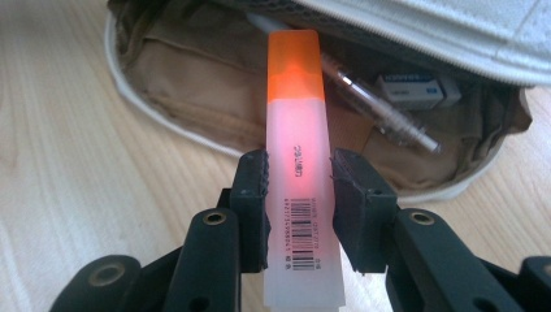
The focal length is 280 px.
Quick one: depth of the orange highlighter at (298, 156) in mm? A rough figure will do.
89
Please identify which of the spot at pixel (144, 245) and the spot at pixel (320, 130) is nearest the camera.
spot at pixel (320, 130)
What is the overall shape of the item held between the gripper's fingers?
Long, narrow and roughly rectangular
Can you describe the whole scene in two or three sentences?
A black two-fingered gripper holds a translucent, pinkish item with an orange end above a light wooden surface. Behind it is an open zippered pouch with a brown lining, holding a clear pen and a small white and blue block.
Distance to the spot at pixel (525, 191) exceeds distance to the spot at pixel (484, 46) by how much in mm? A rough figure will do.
64
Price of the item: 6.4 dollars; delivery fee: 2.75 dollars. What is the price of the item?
6.4 dollars
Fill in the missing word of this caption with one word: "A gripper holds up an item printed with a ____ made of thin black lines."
Barcode
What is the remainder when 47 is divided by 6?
The remainder is 5.
